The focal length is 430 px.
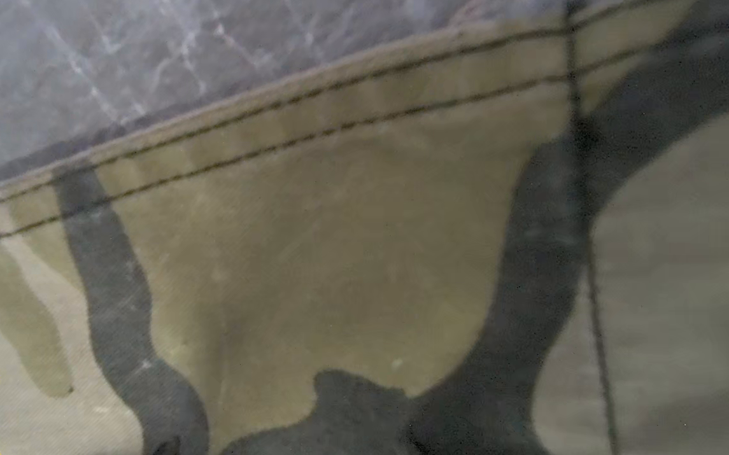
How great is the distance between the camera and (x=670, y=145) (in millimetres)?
78

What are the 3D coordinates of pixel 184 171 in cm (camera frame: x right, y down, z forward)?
(-3.5, -1.0, 7.9)

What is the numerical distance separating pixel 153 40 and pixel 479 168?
6.1cm

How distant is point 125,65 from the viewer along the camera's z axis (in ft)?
0.235

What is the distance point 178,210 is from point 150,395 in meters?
0.049

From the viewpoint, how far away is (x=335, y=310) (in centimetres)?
9.0

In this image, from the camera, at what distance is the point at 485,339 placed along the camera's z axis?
9.1cm

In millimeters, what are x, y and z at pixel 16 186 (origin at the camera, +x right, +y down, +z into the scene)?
(-75, -8, 80)

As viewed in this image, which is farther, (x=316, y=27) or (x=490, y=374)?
(x=490, y=374)

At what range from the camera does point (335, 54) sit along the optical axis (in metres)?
0.072

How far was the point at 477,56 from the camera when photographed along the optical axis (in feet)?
0.237

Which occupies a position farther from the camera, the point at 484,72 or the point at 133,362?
the point at 133,362

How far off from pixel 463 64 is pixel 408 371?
0.058m

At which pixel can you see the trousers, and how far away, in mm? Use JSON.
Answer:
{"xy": [331, 252], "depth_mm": 85}

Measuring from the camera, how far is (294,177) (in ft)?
0.262

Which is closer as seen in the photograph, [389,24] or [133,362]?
[389,24]

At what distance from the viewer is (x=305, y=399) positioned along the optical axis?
9.8 cm
